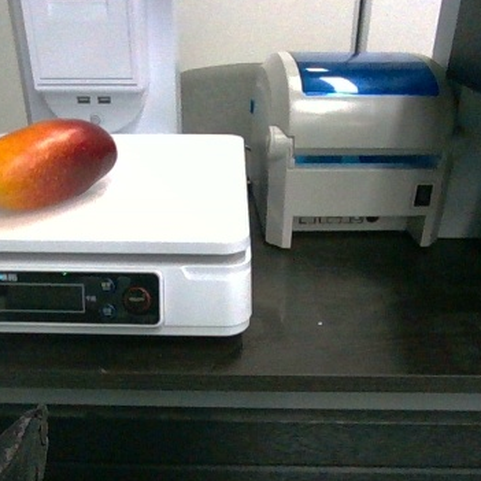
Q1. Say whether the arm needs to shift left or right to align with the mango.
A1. left

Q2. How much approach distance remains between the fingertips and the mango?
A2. approx. 11.6 inches

